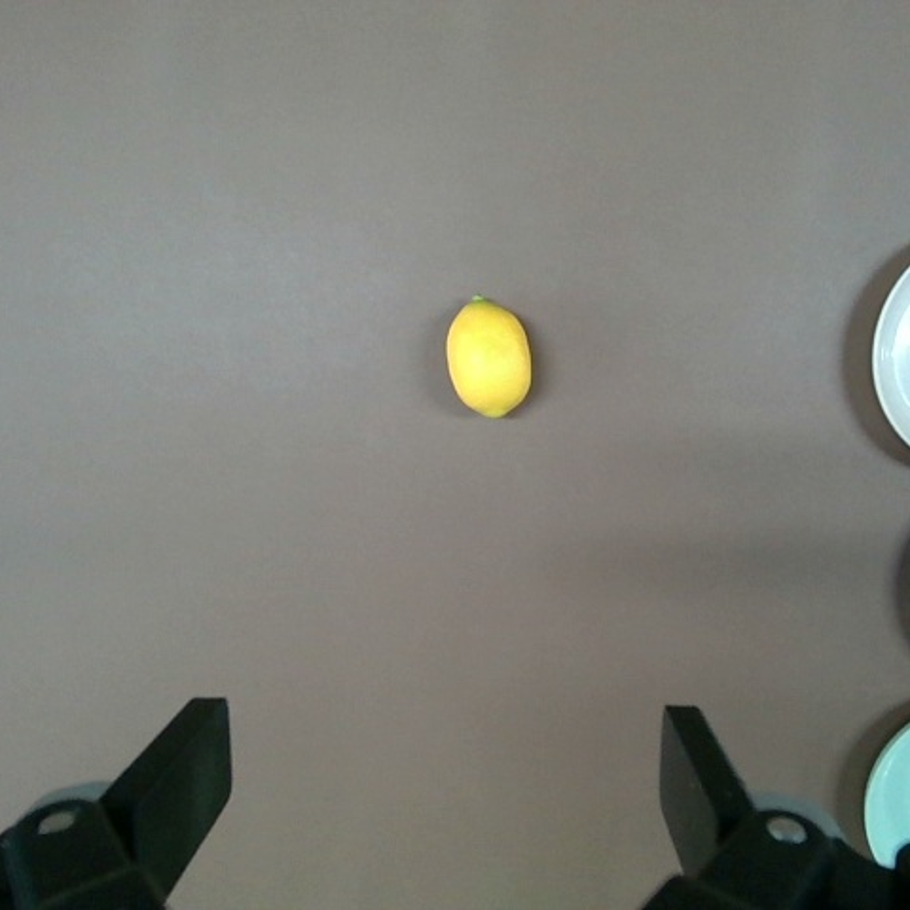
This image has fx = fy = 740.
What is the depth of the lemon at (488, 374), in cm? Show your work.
True size ~ 8.7 cm
Edges: (488, 300), (488, 416)
Size in the image = 416 - 300 = 116 px
Distance = focal length * true size / size in the image = 740 * 8.7 / 116 = 55.5 cm
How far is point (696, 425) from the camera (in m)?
0.599
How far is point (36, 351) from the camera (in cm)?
59.4
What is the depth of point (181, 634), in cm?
62.5
